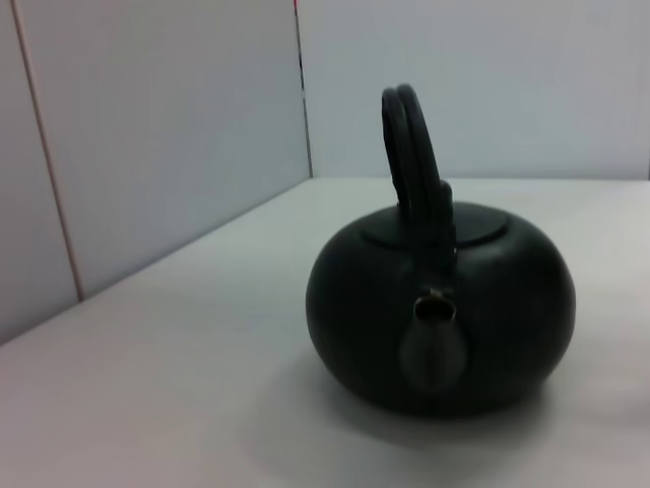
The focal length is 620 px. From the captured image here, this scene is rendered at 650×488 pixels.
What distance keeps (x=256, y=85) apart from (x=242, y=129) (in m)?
0.057

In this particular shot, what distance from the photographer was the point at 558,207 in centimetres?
61.1

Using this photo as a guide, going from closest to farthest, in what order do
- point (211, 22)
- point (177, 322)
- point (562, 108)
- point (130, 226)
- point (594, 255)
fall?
point (177, 322), point (594, 255), point (130, 226), point (211, 22), point (562, 108)

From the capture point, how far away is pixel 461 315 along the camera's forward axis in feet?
0.865

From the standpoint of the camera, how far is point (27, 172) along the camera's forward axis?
1.456 feet

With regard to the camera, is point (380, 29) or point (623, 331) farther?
point (380, 29)

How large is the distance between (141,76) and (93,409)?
306 mm

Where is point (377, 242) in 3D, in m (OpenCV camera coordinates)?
(0.028, -0.002, 0.296)

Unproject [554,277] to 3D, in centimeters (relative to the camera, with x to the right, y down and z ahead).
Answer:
(11.0, 1.4, 29.0)

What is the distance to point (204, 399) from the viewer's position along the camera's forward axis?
342 mm

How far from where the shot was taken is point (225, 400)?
1.112 ft

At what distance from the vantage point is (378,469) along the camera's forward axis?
274 millimetres

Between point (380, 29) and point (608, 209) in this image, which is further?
point (380, 29)

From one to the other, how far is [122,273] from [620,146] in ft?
1.747

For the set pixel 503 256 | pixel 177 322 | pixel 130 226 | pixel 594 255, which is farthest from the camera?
pixel 130 226

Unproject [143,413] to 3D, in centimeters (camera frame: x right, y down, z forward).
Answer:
(-9.4, 9.0, 33.4)

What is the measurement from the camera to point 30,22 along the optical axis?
1.430 feet

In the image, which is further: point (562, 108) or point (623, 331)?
point (562, 108)

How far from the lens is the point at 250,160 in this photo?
70.2 cm

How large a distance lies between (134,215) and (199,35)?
0.193 metres

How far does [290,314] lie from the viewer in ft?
1.425

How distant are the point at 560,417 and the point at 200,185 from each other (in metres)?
0.425

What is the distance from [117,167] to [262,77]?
0.251m
